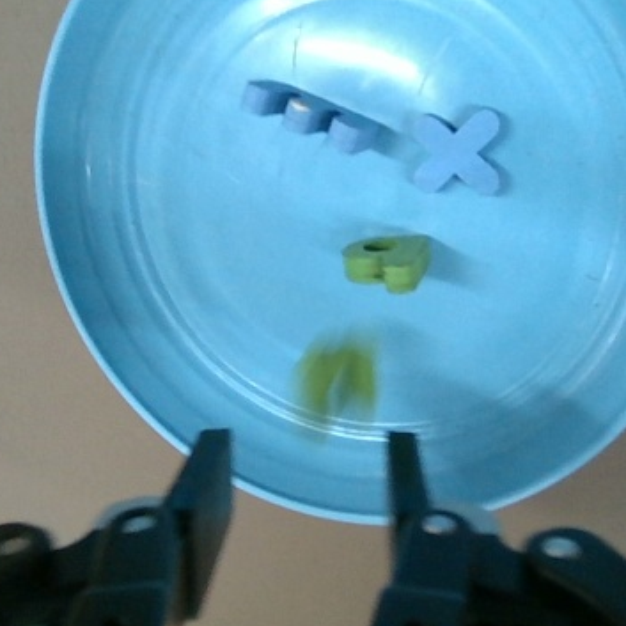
> The blue plate at column 156, row 263 closer than 0.07 m to the fingertips? (Y/N)
N
